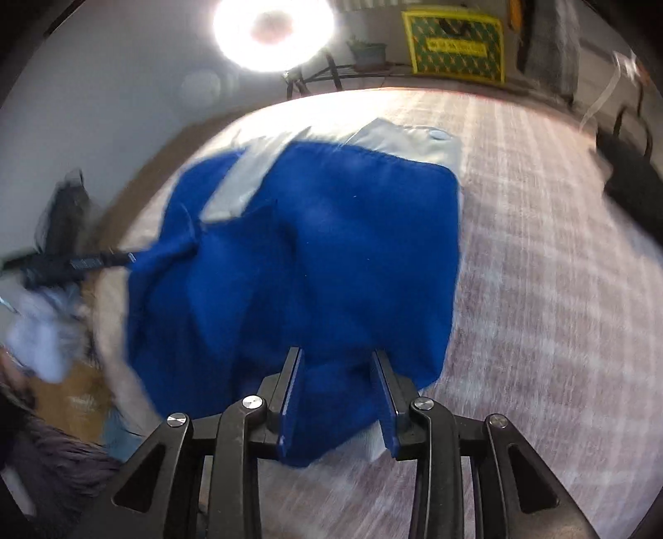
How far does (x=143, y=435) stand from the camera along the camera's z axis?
16.5cm

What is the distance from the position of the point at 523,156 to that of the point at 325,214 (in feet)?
0.82

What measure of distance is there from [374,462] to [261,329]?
10.7 centimetres

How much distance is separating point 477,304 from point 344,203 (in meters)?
0.11

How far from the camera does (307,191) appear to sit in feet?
0.56

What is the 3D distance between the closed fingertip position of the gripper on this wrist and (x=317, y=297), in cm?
3.3

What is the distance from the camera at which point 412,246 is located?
0.437 feet

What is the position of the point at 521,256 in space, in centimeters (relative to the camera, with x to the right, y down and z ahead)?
(14.8, -2.4, 15.8)

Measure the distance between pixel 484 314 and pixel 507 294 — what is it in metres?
0.03

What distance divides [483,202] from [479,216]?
1.9 centimetres

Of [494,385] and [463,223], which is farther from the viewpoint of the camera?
[463,223]

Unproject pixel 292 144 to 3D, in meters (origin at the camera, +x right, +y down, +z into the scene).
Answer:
(-0.034, -0.128, 0.203)

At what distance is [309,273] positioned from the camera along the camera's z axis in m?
0.14

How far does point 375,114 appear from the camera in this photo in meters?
0.30

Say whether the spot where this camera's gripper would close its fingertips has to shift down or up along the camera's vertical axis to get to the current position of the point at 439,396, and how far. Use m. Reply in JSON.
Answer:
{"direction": "down", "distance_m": 0.030}

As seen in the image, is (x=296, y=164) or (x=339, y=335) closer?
(x=339, y=335)

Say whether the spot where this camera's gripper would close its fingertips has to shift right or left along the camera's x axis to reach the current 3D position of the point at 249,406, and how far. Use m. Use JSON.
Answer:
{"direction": "left", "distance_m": 0.027}

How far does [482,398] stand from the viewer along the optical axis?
0.411 ft

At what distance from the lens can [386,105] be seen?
0.999ft

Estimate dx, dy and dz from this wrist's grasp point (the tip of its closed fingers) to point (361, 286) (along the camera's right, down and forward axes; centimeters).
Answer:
(1.5, -3.7, 0.3)

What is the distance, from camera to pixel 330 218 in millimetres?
154

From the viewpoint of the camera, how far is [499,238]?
170mm

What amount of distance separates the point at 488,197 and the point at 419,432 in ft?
0.69

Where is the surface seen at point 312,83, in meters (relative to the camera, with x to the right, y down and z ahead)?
(-0.080, -0.884, 0.853)
